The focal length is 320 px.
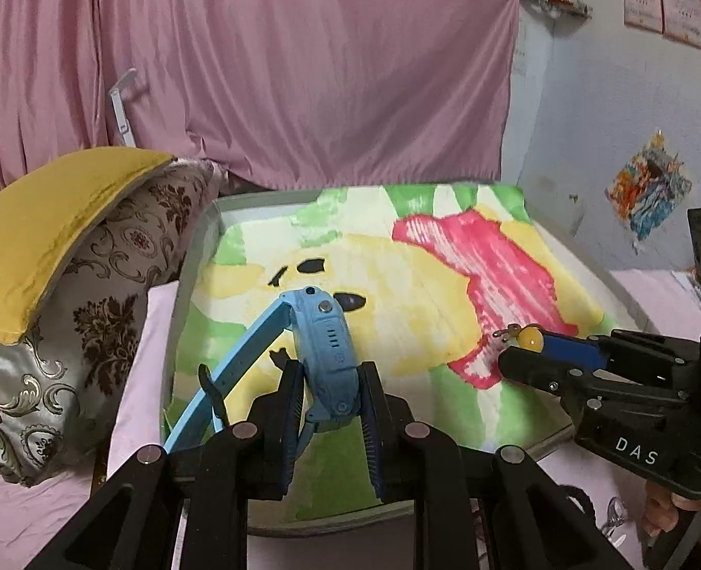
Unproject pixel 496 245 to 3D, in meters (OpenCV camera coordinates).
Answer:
(0.147, -0.040, 0.291)

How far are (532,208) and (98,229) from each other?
64.6 cm

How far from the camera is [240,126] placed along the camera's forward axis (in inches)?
40.64

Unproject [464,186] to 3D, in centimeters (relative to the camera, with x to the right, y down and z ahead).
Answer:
(12.3, -10.5, 31.2)

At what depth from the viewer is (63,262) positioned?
0.839 feet

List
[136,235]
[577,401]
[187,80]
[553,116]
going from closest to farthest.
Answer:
[577,401] → [136,235] → [187,80] → [553,116]

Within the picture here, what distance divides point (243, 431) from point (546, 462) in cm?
16.6

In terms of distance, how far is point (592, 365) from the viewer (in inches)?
5.34

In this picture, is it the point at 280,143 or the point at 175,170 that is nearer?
the point at 175,170

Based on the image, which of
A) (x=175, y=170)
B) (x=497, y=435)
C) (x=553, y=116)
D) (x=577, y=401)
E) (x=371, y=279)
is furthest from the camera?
(x=553, y=116)

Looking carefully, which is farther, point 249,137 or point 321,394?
point 249,137

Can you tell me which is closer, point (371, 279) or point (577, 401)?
point (577, 401)

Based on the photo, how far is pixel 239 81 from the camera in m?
0.903

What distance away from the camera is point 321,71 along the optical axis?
91.7 cm

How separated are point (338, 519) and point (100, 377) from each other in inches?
15.85

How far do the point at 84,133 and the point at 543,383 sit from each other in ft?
4.943

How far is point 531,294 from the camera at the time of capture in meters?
0.245

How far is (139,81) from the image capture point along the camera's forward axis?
797 millimetres

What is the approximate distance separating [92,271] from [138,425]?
0.374 m

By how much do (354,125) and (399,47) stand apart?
35.5 centimetres

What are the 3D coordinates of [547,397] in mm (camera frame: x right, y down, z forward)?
(125, 69, 162)

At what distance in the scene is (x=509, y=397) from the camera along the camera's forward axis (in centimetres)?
16.4

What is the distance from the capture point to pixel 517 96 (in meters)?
1.077
